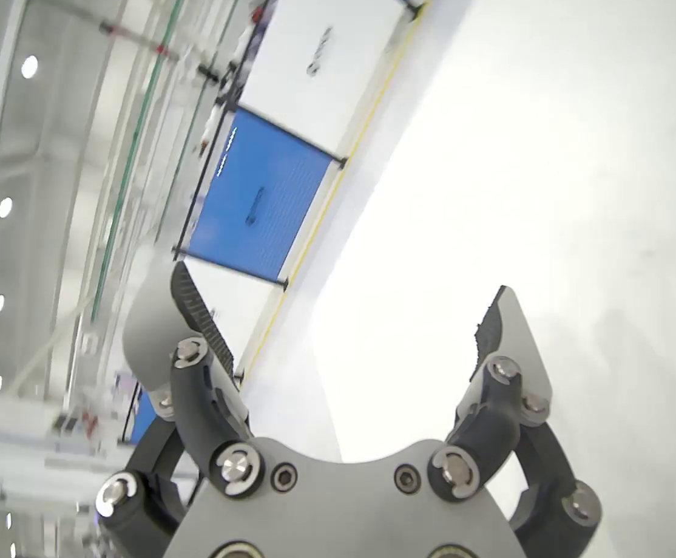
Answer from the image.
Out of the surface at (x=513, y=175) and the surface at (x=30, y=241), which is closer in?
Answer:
the surface at (x=513, y=175)
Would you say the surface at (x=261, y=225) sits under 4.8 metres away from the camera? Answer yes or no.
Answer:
yes
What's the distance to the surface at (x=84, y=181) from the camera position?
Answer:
4.60 metres
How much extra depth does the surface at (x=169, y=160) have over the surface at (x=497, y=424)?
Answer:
4.64 metres
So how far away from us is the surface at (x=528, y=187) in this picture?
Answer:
0.23 metres
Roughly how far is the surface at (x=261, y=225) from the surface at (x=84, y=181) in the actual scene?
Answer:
4.05 metres
